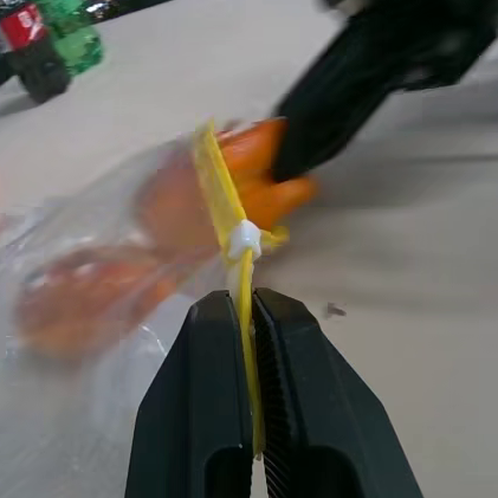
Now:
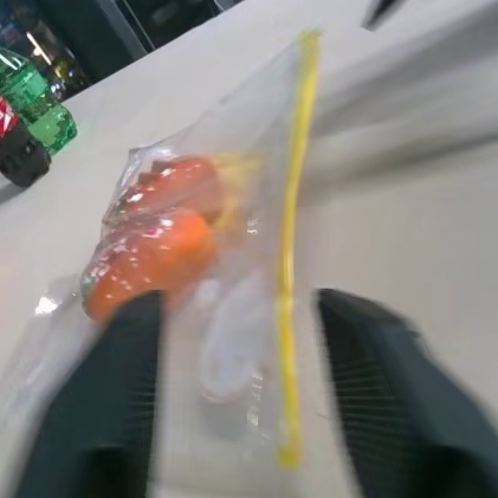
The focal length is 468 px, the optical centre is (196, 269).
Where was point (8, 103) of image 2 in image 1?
[40, 13]
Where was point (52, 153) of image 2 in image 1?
[73, 74]
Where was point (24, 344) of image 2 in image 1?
[4, 250]
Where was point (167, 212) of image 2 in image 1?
moved
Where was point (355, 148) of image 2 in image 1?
hidden
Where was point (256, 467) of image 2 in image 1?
hidden
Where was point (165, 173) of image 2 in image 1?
moved
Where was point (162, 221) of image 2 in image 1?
moved
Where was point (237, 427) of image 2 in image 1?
hidden
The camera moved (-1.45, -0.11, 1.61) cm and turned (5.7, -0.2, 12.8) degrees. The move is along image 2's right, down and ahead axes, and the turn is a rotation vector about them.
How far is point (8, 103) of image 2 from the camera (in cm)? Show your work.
Same point in image 1: (40, 13)
Lens distortion: too large to triangulate
Depth ≈ 53.1 cm
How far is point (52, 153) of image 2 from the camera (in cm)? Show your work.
Same point in image 1: (73, 74)
Lens distortion: small
With the camera's turn undone = (73, 74) rotated by (-5.7, 0.2, -12.8) degrees = (45, 157)
Disparity in x = 45 - 52 = -7 px, too small to triangulate
Depth ≈ 57.7 cm
